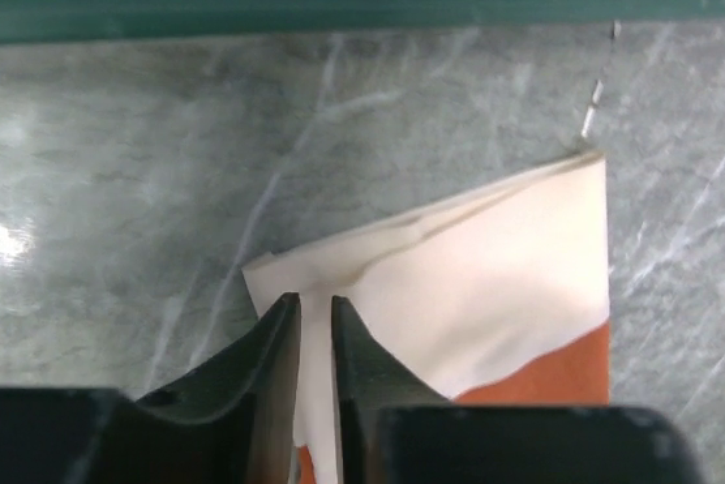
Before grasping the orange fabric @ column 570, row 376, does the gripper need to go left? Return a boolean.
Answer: False
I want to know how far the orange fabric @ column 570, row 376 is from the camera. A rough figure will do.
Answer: That's 0.24 meters.
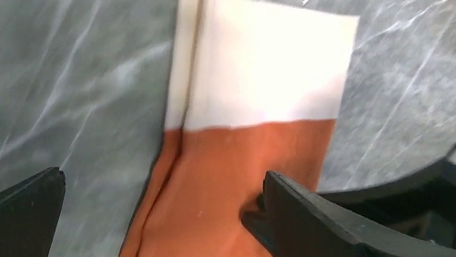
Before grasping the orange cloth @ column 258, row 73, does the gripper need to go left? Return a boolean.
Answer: False
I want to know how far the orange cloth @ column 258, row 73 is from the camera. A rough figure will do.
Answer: That's 0.23 meters.
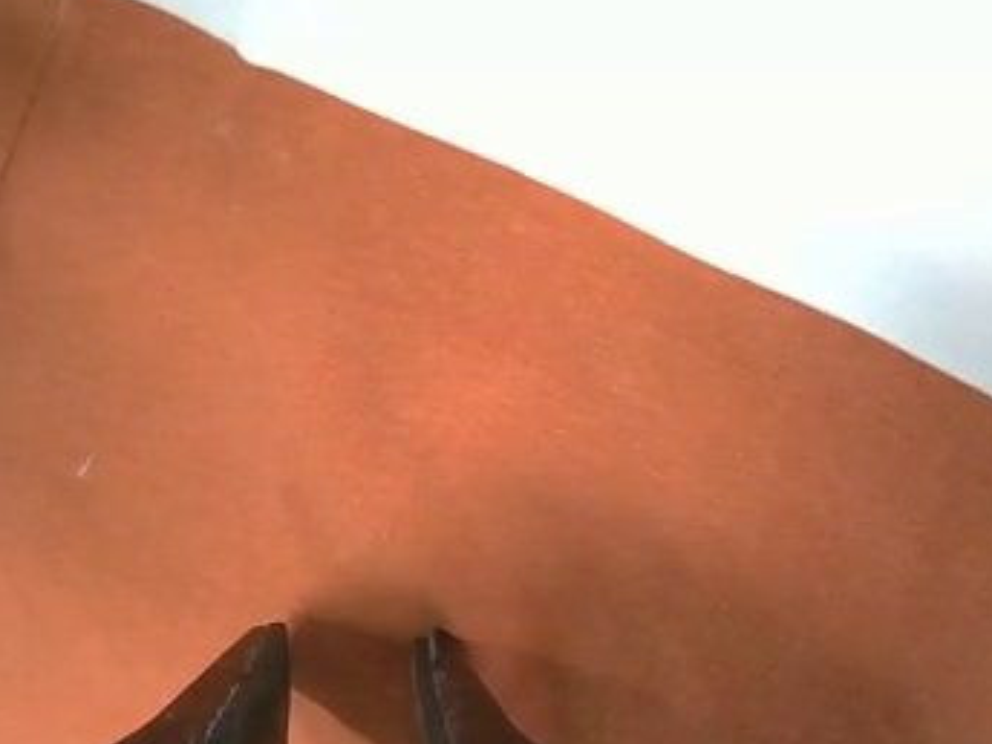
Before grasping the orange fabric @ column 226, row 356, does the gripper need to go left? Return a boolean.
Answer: True
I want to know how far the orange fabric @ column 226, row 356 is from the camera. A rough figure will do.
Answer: That's 0.15 meters.
